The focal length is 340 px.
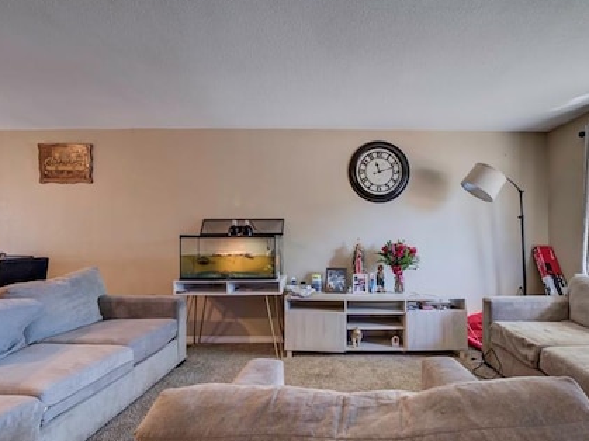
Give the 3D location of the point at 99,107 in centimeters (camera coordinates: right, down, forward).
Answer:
(-167, -99, 336)

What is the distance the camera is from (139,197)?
3.95 m

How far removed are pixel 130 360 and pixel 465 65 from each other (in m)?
2.93

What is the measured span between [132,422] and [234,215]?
82.5 inches

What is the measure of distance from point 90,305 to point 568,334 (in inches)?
141

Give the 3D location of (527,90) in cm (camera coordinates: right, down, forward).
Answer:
(186, -103, 244)

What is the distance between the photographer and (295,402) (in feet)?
2.34

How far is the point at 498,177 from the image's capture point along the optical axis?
9.59 feet

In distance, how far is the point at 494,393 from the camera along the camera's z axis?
635mm

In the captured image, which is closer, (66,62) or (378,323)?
(66,62)

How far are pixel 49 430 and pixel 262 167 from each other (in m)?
2.67

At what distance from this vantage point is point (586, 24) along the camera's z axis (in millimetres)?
1648

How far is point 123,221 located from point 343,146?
2.50m

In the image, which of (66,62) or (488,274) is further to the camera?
(488,274)

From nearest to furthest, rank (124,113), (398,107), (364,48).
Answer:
(364,48), (398,107), (124,113)

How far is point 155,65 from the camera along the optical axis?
2.49m

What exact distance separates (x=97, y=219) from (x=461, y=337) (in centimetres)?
392

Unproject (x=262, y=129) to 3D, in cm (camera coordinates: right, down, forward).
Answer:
(-29, -97, 378)

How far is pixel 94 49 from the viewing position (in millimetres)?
2333

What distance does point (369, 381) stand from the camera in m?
2.51

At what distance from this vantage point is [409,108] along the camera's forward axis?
117 inches

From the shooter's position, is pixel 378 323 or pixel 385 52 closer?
pixel 385 52

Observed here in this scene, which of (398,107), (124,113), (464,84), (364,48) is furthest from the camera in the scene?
(124,113)
